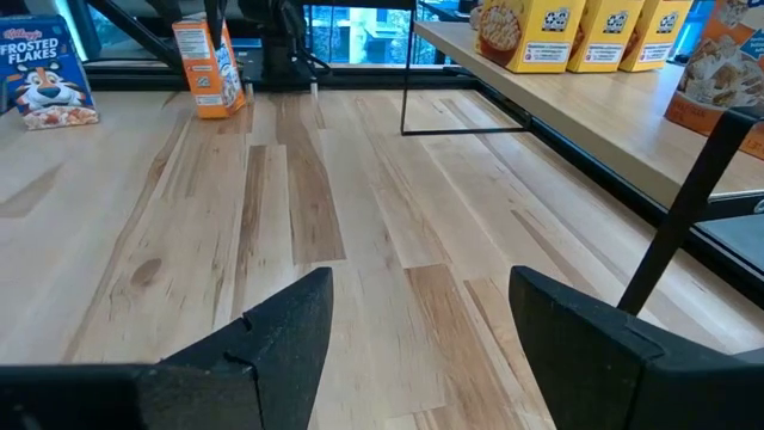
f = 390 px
For alignment with the yellow box at pixel (527, 31), the direction of travel is right.
The fingertips will meet the orange cereal box at pixel (722, 78) after a gripper-frame move of 158 mm to the right, 52 mm up and 110 mm forward.
Counting only the direction the gripper points, the yellow box at pixel (527, 31) is ahead of the jaw tips by 202 mm.
To bring the jaws onto the yellow box at pixel (527, 31) vertically in the wrist view, the gripper should travel 81 mm up.
